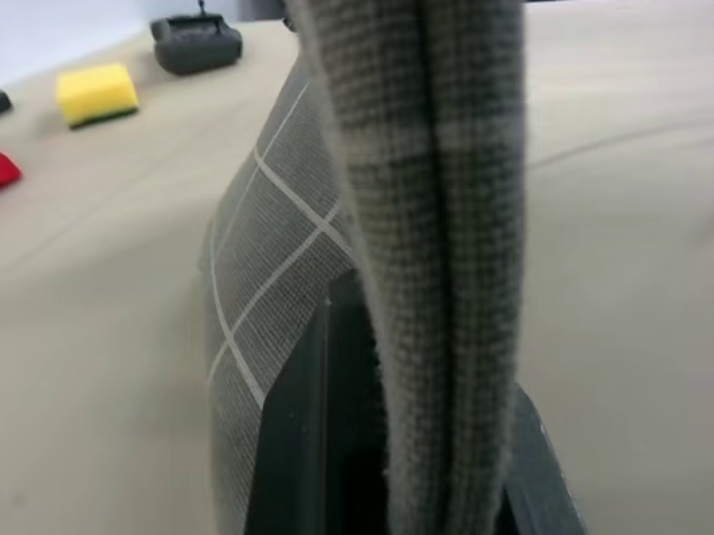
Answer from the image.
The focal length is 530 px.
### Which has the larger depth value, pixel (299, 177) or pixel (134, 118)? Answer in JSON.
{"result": "pixel (134, 118)"}

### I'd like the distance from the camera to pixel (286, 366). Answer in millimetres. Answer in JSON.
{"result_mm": 70}

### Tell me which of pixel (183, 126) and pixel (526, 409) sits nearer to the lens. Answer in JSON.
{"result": "pixel (526, 409)"}

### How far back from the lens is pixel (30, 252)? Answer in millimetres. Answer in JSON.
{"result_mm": 283}

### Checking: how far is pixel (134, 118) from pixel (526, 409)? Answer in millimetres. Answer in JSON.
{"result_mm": 467}

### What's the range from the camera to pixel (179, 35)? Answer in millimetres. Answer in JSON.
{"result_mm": 526}

